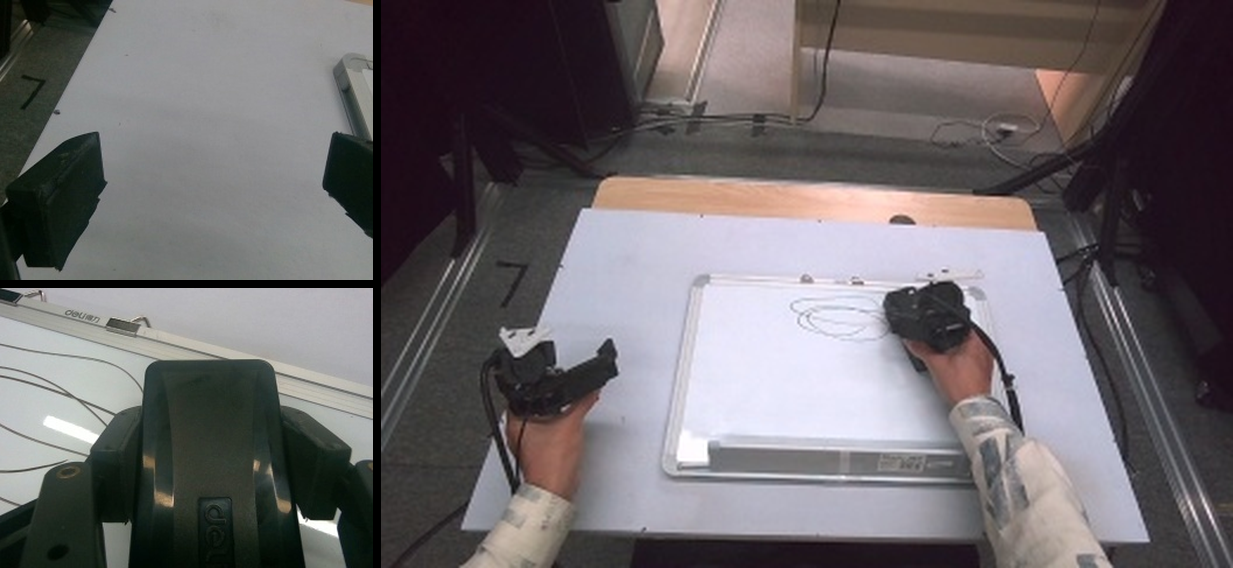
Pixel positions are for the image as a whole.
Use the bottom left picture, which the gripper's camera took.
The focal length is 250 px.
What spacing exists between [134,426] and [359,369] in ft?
0.435

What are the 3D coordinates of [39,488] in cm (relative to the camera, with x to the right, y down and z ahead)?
(-6.4, 2.6, 11.1)

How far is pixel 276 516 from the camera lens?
0.072m

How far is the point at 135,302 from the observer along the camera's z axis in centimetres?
16.7

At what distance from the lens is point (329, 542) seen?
89mm

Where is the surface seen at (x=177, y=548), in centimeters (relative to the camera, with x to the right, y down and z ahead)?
(-0.2, 3.3, 6.9)

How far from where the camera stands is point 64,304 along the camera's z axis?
0.552 feet

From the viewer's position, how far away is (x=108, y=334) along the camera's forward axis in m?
0.142

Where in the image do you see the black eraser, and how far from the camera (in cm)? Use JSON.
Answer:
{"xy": [211, 463], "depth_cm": 7.8}

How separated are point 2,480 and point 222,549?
0.102 m

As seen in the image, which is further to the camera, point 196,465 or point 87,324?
point 87,324

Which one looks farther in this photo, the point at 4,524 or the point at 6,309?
the point at 6,309

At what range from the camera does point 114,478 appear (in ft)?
0.231

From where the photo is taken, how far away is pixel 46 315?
14.9 cm

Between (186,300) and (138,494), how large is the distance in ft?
0.451

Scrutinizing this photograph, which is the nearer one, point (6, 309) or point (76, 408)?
point (76, 408)

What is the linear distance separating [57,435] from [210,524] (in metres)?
0.088

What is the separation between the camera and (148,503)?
0.248 ft
